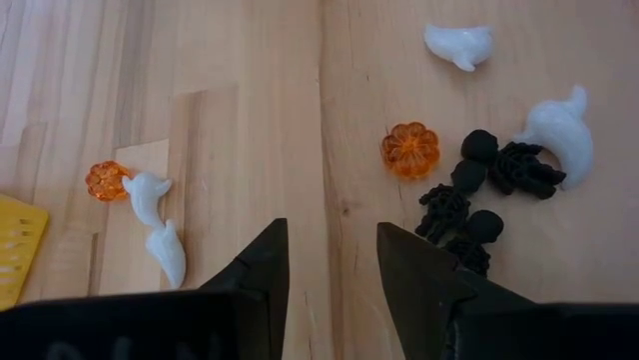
How far to the side of the end effector does the orange pumpkin at (411, 141) lie?
(a) left 2.6 cm
(b) right 2.6 cm
=> (b) right 2.6 cm
In which direction and by how much should the end effector translate sideways to align with the yellow bin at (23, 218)?
(a) right 18.6 cm
(b) left 18.6 cm
=> (b) left 18.6 cm
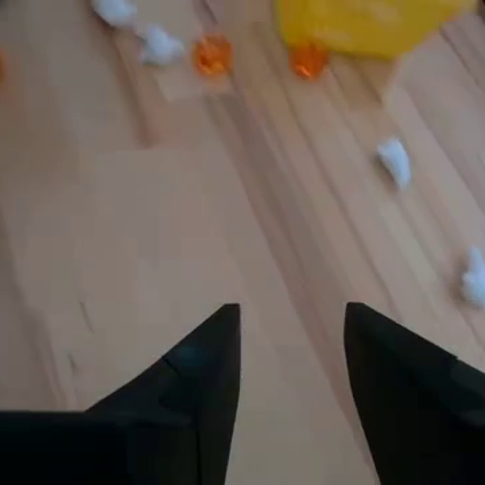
How far to the side of the end effector does the yellow bin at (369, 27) lie?
(a) right 6.2 cm
(b) left 6.2 cm
=> (a) right 6.2 cm
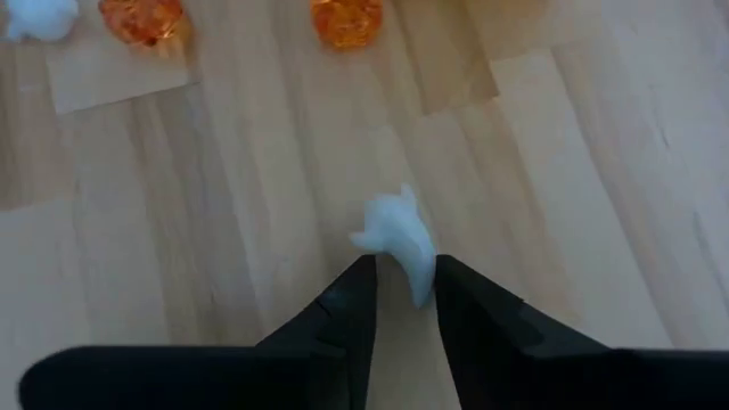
How far to the side of the end effector does the white ghost at (395, 235) lie (centimetres)?
=> Left 0.3 cm
